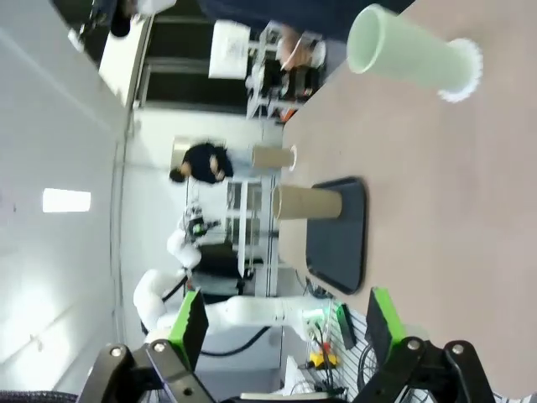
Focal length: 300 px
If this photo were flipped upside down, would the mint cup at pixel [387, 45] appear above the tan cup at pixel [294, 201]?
no
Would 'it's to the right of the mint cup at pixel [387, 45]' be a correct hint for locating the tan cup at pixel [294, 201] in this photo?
no
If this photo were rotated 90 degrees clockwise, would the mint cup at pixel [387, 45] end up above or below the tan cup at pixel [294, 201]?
below
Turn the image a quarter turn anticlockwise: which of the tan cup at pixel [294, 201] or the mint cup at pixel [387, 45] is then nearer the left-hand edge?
the mint cup
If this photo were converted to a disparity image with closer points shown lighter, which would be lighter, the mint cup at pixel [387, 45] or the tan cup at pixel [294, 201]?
the mint cup
